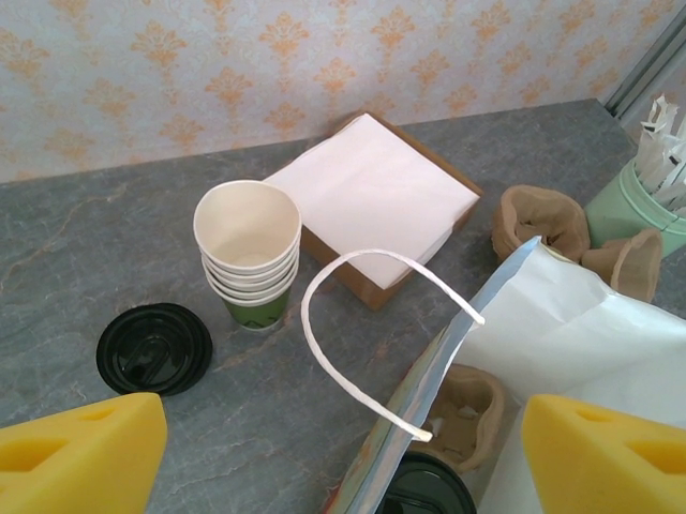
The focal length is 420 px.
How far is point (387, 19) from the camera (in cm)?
52.3
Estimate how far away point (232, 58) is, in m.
0.508
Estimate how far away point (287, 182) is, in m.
0.523
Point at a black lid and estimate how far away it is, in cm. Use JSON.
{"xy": [155, 347], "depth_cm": 41.0}
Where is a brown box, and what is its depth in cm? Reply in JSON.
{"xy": [366, 289], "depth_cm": 48.8}
